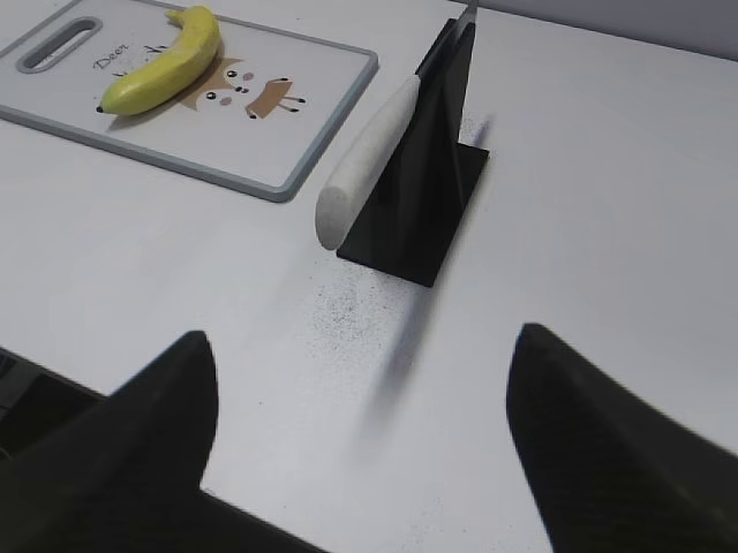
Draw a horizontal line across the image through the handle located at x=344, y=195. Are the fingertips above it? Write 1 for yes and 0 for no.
0
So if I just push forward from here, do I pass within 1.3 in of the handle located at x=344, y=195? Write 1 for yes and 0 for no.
1
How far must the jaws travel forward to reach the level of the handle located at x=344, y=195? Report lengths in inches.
6.0
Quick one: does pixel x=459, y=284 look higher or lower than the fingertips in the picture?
higher
